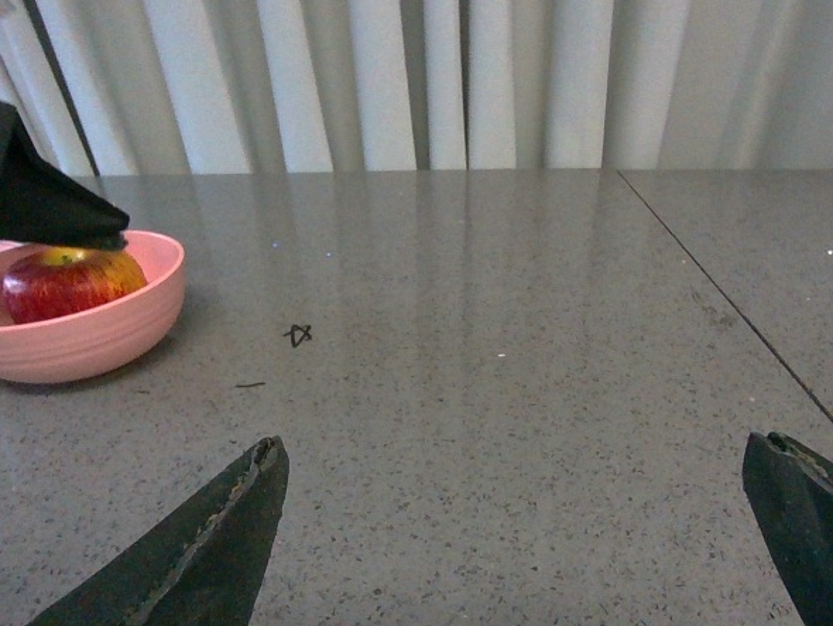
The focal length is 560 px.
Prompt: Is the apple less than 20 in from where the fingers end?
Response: Yes

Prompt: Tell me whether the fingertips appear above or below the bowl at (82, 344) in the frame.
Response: Below

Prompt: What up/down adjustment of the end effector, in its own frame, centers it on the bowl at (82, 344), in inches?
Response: 3.5 in down

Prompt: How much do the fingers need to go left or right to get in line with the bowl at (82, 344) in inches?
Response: 8.1 in to the left

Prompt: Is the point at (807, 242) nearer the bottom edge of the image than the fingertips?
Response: No

